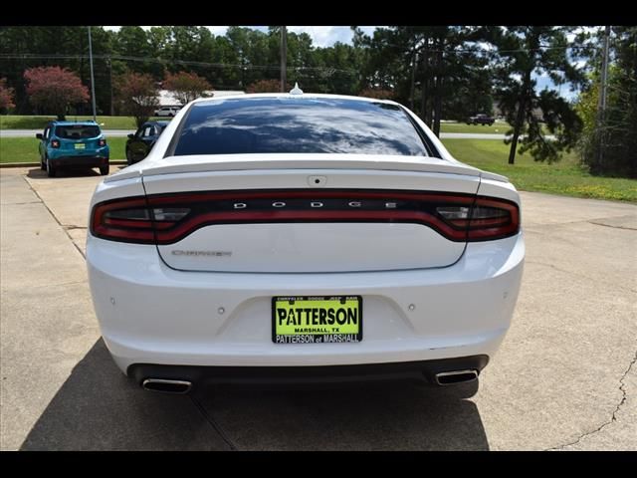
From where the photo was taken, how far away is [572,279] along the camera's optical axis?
18.1 ft

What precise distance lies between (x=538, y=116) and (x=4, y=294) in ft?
137

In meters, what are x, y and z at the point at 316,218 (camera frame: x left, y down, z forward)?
(0.01, -0.08, 2.35)

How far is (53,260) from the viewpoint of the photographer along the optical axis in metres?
6.39

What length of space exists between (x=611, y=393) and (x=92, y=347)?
3.30 metres

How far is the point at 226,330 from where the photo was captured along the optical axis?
92.6 inches

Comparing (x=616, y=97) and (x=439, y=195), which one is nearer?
(x=439, y=195)

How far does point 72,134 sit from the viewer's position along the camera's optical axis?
16.6m

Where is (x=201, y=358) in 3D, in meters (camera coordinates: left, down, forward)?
(0.48, 0.50, 2.35)

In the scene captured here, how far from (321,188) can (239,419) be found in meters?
1.34

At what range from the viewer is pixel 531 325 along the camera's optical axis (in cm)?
430

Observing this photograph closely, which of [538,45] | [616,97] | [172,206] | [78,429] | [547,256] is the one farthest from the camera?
[538,45]

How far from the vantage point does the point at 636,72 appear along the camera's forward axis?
28.3 metres

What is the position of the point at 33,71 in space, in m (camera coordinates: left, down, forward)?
(23.59, -13.87, 47.06)

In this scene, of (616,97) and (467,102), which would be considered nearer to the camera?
(616,97)

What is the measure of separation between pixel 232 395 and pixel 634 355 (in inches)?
104

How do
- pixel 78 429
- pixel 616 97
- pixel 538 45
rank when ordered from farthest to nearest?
pixel 538 45
pixel 616 97
pixel 78 429

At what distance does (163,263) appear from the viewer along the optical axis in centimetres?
238

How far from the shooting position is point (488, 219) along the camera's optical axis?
100 inches

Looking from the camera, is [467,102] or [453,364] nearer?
[453,364]

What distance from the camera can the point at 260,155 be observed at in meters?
2.60

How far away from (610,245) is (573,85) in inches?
1408

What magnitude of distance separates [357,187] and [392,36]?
39972 mm
